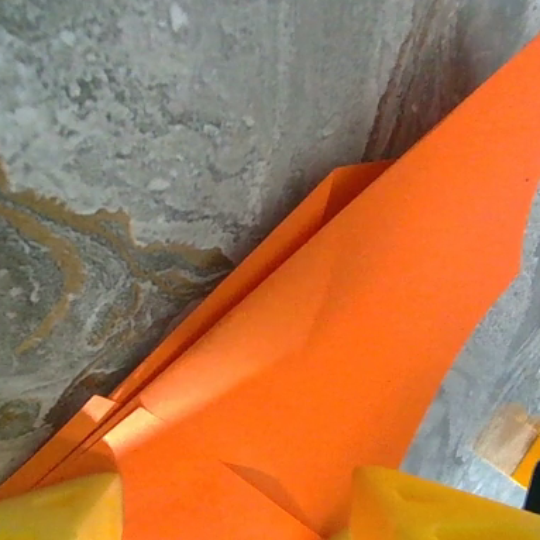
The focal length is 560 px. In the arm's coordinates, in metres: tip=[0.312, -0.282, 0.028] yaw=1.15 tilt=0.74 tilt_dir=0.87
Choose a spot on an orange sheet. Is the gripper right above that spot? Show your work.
Orange sheet: at (302, 381)
Going straight down, the gripper lands at: (196, 463)
Error right in the picture: about 0.025 m
Error up in the picture: about 0.005 m
Picture right, in the arm's axes = (cos(yaw), sin(yaw)) = (cos(1.15), sin(1.15)) = (0.408, 0.913)
Picture up, in the arm's axes = (-sin(yaw), cos(yaw)) = (-0.913, 0.408)
Move = error right * picture right + error up * picture up = 0.025 * (0.408, 0.913) + 0.005 * (-0.913, 0.408) = (0.006, 0.025) m
Goal = tip + move = (0.312, -0.282) + (0.006, 0.025) = (0.318, -0.257) m
Distance to move = sqrt(0.006^2 + 0.025^2) = 0.026 m
Lined up (within 0.02 m)? 0.026 >= 0.02, so no
